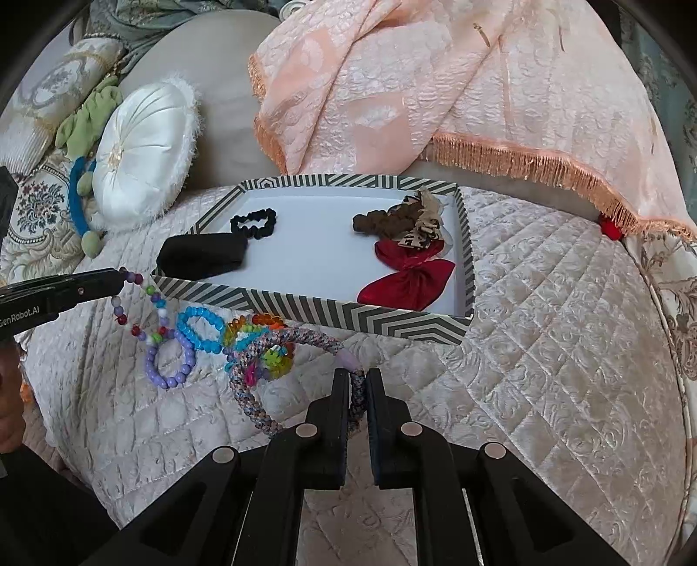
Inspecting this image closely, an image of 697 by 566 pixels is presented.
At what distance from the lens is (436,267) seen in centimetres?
20.1

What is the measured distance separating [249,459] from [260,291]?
153mm

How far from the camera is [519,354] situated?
18.5cm

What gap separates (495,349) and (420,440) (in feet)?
0.507

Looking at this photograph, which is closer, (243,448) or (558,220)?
(243,448)

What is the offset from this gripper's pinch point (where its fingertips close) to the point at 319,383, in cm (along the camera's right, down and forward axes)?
(-2.4, 1.8, 5.9)

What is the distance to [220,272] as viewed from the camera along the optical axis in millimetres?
276

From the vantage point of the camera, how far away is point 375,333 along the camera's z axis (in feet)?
0.698

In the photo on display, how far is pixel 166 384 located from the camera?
18.8cm

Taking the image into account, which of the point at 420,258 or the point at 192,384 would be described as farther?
the point at 420,258

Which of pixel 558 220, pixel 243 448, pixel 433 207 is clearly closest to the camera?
pixel 243 448

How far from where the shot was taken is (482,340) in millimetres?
200

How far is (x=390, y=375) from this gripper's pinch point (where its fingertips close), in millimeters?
67

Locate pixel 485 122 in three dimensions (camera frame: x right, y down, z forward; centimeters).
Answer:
(19.6, -26.8, 28.3)

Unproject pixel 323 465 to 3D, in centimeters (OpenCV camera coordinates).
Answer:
(-0.8, 4.5, 6.8)

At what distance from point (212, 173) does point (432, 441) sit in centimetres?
68.4

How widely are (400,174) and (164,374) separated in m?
0.427

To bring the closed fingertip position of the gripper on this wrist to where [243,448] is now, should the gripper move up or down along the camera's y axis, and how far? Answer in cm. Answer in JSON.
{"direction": "down", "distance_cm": 6.0}

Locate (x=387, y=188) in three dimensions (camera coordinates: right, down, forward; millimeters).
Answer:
(50, -164, 339)

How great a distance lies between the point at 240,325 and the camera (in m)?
0.223

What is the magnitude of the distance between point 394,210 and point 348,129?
19.7 cm

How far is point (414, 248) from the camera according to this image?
0.239m

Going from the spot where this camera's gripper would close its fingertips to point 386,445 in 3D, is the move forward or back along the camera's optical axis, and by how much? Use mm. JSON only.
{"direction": "back", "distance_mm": 56}

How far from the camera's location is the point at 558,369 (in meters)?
0.169

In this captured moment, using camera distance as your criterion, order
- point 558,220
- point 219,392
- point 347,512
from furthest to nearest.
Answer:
point 558,220, point 219,392, point 347,512

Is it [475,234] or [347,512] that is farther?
[475,234]

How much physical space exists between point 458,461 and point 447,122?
0.415 metres
